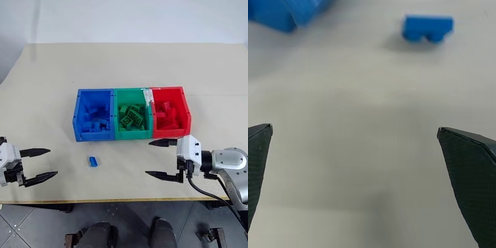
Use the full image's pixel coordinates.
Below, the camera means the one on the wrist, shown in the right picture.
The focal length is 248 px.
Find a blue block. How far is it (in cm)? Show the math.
Position in the image: (428, 28)
Endpoints: (403, 28), (452, 30)
Span in the image = sqrt((452 - 403)**2 + (30 - 28)**2) = 49 px
Actual span ~ 3.2 cm
Depth = focal length * actual span / span in the image = 248 * 3.2 / 49 = 16.2 cm
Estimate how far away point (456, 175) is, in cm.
8.5
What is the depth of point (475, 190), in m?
0.074
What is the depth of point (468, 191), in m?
0.078
